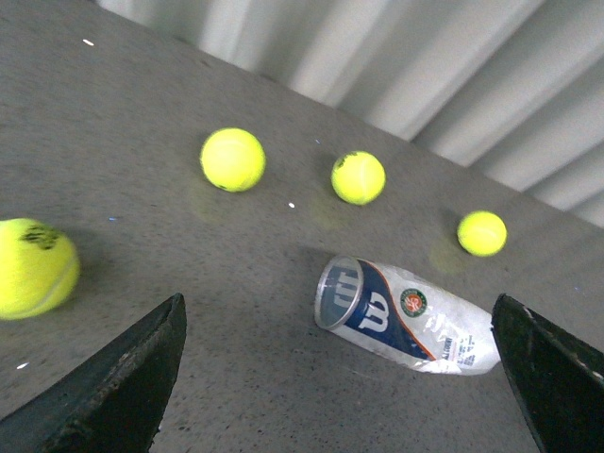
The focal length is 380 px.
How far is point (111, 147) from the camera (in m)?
0.383
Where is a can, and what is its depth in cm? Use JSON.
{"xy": [376, 306], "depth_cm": 33.9}
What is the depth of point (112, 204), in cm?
35.0
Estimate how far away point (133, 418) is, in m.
0.075
